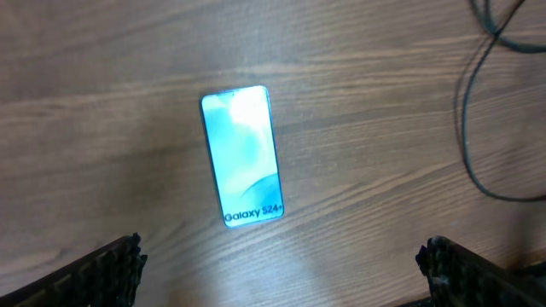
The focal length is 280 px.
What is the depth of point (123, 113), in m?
0.294
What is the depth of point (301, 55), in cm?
31.8
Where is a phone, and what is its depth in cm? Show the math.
Position in the image: (235, 109)
Edges: (232, 89), (255, 222)
Apparent span = √((255 - 232)² + (222 - 89)²) = 135 px
Actual span ≈ 15.8 cm
Distance = focal length · actual span / apparent span = 280 · 15.8 / 135 = 32.8 cm
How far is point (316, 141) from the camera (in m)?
0.340
